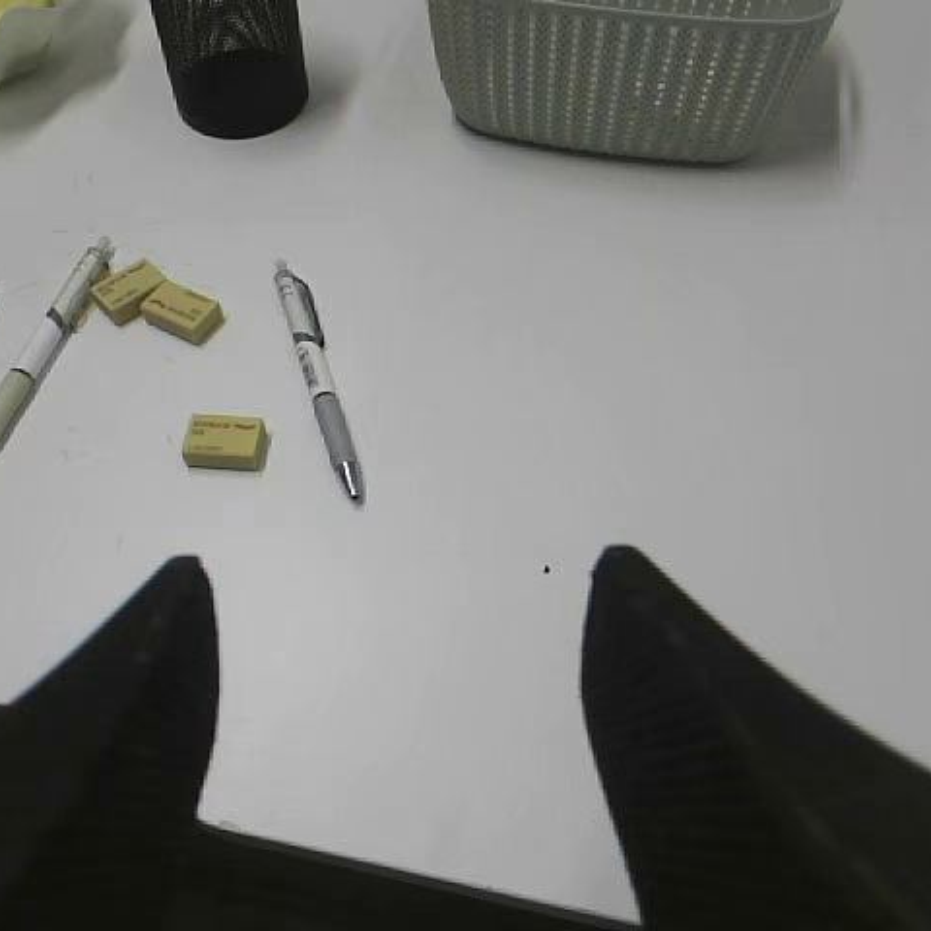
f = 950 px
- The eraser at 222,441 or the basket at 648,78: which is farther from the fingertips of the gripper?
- The basket
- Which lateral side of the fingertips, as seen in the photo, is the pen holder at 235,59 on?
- Left
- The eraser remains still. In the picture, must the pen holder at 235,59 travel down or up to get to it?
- Down
